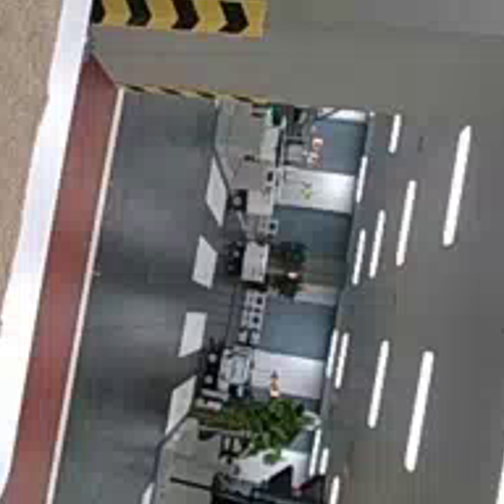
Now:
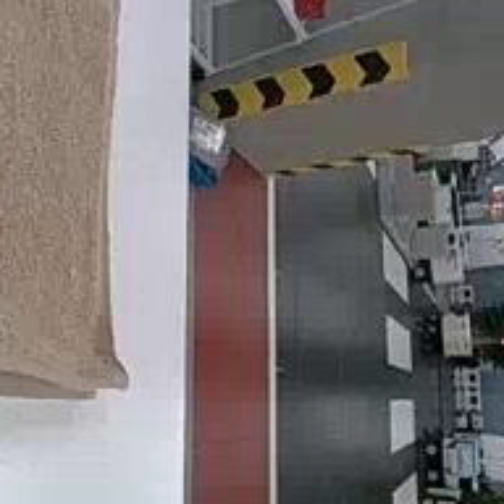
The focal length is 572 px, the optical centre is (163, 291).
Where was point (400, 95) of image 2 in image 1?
[252, 51]
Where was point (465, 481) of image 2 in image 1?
[234, 387]
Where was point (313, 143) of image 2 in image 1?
[168, 68]
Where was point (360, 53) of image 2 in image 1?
[226, 1]
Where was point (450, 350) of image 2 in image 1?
[246, 275]
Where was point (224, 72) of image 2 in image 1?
out of view
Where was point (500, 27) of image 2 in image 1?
[343, 17]
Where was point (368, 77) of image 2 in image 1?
[228, 26]
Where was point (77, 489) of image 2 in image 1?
out of view
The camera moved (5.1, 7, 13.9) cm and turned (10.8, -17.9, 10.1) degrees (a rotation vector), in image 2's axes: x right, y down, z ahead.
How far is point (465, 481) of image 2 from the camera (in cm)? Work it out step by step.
Same point in image 1: (234, 387)
Lens distortion: small
Corrected for the turn = (234, 387) rotated by (-10.8, 17.9, -10.1) degrees = (468, 486)
Shift in y = 486 - 481 = 5 px, too small to triangulate
Depth ~ 823.3 cm
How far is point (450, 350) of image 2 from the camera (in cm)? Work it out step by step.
Same point in image 1: (246, 275)
Lens distortion: small
Corrected for the turn = (246, 275) rotated by (-10.8, 17.9, -10.1) degrees = (451, 355)
Shift in y = 355 - 350 = 5 px, too small to triangulate
Depth ~ 972.9 cm
